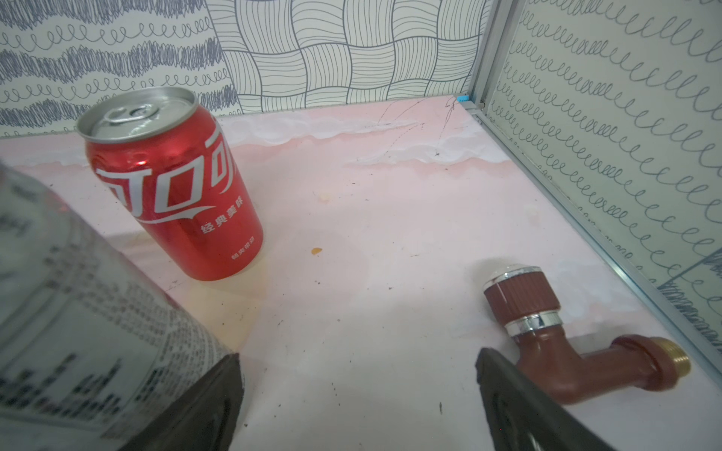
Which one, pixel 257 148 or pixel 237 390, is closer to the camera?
pixel 237 390

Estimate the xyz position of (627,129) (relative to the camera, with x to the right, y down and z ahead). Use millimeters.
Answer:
(265, -83, 247)

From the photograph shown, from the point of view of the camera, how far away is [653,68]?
0.729ft

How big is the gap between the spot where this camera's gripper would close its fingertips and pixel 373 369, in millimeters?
73

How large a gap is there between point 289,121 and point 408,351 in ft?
1.020

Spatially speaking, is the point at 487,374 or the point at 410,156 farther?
the point at 410,156

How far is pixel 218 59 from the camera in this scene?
349 millimetres

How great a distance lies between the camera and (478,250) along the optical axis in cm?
21.4

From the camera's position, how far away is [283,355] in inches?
6.45

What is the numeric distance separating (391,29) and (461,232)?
0.300 meters

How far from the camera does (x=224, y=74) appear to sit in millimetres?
363

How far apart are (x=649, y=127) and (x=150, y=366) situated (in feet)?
1.261

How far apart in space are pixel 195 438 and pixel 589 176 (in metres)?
0.396

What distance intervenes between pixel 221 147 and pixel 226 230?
51 mm

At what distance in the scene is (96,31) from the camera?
0.307 meters

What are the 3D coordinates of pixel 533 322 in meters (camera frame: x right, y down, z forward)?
(0.102, 0.055, 0.147)

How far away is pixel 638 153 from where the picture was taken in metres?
0.240

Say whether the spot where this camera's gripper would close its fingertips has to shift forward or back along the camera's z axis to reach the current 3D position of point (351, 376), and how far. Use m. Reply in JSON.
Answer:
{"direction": "forward", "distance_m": 0.061}

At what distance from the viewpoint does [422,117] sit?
0.359m

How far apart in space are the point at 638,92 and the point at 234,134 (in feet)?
1.432

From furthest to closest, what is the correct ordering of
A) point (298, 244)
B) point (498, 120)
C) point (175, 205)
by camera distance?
point (498, 120)
point (298, 244)
point (175, 205)

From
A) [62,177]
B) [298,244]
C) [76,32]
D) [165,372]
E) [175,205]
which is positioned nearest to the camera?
[165,372]

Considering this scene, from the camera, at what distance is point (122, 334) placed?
70mm

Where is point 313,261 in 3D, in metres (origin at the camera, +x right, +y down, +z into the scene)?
(-0.036, 0.032, 0.209)

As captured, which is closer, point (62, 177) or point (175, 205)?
point (175, 205)

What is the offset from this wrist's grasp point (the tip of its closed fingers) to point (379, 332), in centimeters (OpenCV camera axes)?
(1.5, 2.0, 7.7)

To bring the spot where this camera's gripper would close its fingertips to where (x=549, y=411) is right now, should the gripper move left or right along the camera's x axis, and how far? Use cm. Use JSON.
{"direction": "right", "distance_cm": 4.8}
